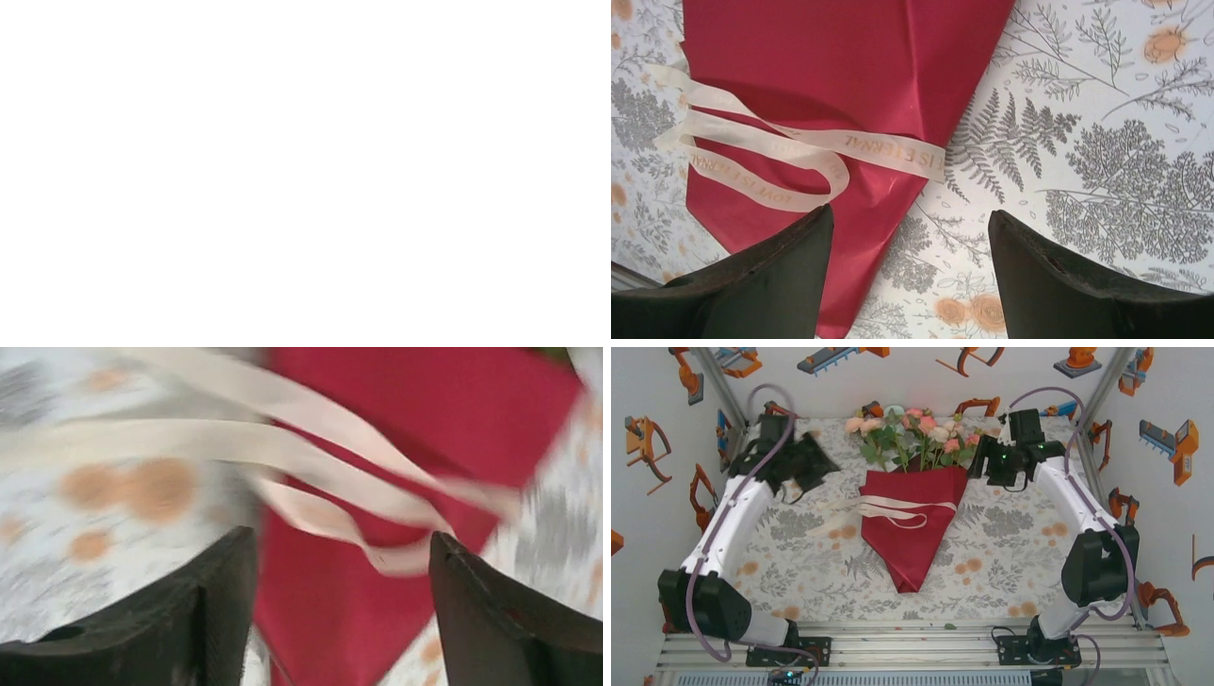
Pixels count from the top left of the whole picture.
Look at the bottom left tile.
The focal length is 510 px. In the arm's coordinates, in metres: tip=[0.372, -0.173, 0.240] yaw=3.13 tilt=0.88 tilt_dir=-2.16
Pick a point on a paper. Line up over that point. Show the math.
Paper: at (446, 396)
Spot straight below the gripper: (161, 458)
Offset right in the image ~ 0.205 m
Offset up in the image ~ 0.038 m
Image right, in the arm's axes = (cos(yaw), sin(yaw)) = (cos(3.13), sin(3.13)) = (-1.000, 0.012)
Image up, in the arm's axes = (-sin(yaw), cos(yaw)) = (-0.012, -1.000)
Move = offset right * image right + offset up * image up = 0.205 * (-1.000, 0.012) + 0.038 * (-0.012, -1.000) = (-0.205, -0.036) m
Goal = tip + move = (0.372, -0.173) + (-0.205, -0.036) = (0.167, -0.209) m
Length of the move = sqrt((-0.205)**2 + (-0.036)**2) = 0.208 m
Lined up before moving (within 0.02 m)? 0.208 >= 0.02, so no
